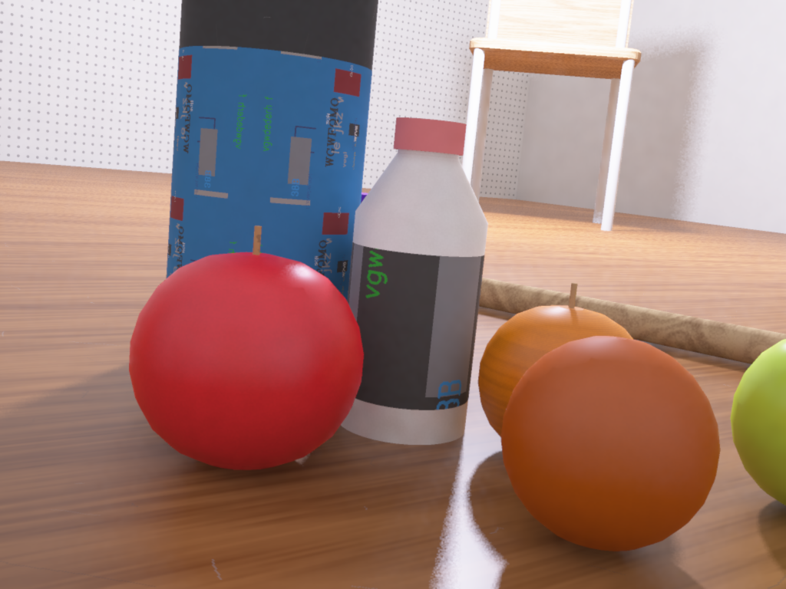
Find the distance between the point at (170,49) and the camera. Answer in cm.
323.6 centimetres

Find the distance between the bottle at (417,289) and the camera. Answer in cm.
33.7 centimetres

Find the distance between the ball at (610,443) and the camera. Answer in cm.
23.4 centimetres

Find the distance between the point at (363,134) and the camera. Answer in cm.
38.2 centimetres

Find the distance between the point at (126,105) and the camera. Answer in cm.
318.0 centimetres

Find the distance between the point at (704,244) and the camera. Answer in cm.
198.0 centimetres

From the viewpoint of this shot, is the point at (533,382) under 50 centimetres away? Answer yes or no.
yes

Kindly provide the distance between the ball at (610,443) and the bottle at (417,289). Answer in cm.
12.3 centimetres

